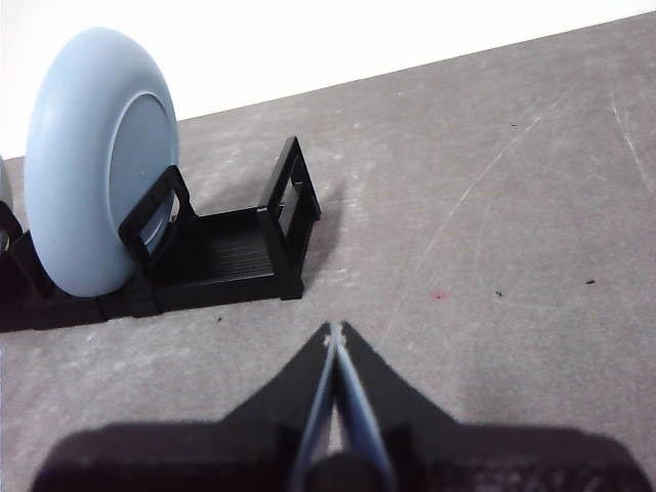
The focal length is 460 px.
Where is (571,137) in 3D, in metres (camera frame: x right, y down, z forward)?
(0.215, -0.098, 0.424)

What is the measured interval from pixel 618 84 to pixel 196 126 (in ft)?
1.94

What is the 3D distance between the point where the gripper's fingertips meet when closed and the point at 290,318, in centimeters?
19.5

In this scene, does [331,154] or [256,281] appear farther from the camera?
[331,154]

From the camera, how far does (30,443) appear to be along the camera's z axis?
0.944 ft

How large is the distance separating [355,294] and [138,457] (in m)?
0.28

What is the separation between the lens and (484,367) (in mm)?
251

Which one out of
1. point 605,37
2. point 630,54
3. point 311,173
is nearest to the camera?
point 311,173

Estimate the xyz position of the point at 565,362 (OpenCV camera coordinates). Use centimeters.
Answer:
(11.9, 6.1, 24.1)

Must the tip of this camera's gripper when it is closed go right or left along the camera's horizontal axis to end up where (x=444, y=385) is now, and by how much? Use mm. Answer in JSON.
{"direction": "right", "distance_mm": 58}

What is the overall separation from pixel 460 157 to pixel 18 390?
41.3 cm

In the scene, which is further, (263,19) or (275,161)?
(263,19)

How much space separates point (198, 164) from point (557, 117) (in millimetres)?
432

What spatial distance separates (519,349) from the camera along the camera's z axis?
0.836 feet

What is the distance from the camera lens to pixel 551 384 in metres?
0.23

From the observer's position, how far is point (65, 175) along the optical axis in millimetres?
270

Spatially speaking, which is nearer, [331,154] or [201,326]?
[201,326]

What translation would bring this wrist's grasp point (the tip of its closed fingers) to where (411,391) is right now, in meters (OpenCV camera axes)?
(0.015, 0.003, -0.043)

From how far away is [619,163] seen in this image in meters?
0.37

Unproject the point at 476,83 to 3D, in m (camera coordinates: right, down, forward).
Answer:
(0.181, -0.208, 0.600)

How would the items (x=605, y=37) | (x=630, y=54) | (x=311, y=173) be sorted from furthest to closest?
(x=605, y=37) > (x=630, y=54) > (x=311, y=173)

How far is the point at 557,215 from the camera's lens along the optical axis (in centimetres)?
33.9

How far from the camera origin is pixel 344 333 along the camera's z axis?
12.2cm

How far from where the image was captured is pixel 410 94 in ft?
2.06

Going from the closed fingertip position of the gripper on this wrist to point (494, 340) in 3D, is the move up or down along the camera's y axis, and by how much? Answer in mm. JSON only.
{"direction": "down", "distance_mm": 29}

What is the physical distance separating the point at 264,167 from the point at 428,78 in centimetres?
28.4

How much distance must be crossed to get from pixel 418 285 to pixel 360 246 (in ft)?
0.24
